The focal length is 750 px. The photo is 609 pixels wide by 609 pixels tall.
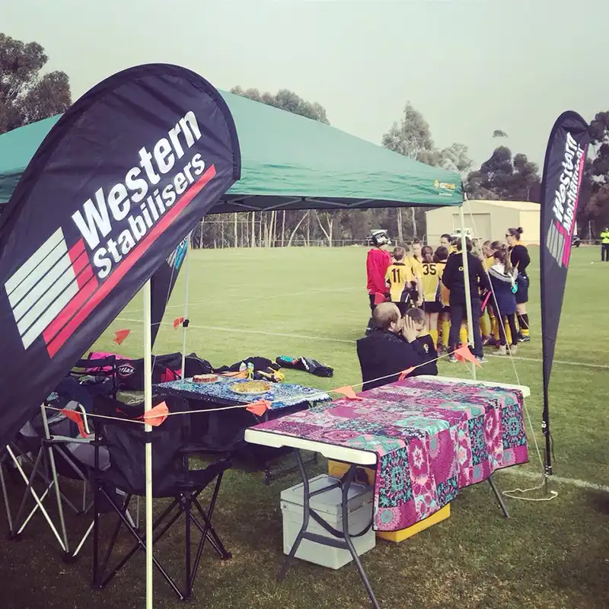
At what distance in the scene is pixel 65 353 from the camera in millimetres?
2314

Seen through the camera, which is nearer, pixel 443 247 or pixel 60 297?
pixel 60 297

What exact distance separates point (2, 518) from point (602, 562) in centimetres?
329

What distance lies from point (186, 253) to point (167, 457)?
351cm

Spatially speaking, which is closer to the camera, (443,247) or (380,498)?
(380,498)

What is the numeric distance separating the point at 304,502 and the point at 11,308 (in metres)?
1.81

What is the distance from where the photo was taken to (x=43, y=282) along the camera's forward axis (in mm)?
2266

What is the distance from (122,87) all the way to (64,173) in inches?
14.7

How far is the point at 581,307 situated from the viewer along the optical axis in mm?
14875

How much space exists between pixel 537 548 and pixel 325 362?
5516 millimetres

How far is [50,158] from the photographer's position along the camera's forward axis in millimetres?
2334

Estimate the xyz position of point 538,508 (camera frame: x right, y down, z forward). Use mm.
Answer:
(1349, 1174, 4336)

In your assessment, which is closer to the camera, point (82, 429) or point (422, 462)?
point (422, 462)

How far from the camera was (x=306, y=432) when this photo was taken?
11.1 ft

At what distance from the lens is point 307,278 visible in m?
25.2

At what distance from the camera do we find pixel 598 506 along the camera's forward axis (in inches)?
170

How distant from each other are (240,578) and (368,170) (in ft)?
8.53

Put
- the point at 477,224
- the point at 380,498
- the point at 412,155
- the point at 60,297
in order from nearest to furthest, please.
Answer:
the point at 60,297
the point at 380,498
the point at 477,224
the point at 412,155

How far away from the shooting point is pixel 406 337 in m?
4.62

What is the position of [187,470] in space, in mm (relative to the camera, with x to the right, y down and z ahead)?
(-530, 751, 3410)

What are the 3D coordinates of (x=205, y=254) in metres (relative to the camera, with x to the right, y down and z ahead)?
(-5.68, -2.85, 43.03)

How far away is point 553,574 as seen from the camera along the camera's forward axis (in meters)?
3.51

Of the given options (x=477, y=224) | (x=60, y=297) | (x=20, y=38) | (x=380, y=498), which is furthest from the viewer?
(x=477, y=224)
